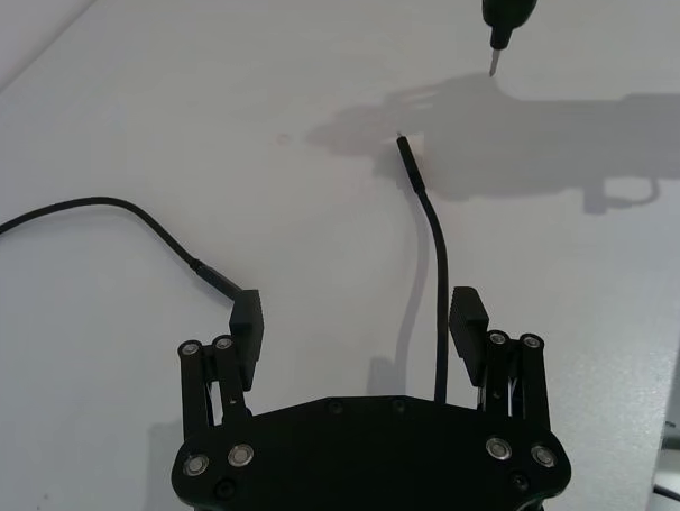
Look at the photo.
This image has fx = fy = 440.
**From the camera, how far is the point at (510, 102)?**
approx. 309 mm

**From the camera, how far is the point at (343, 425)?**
approx. 106 mm

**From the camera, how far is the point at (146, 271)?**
approx. 233 mm

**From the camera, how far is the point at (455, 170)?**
approx. 274 mm

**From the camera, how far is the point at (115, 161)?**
approx. 274 mm

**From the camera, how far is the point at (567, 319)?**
approx. 220 mm

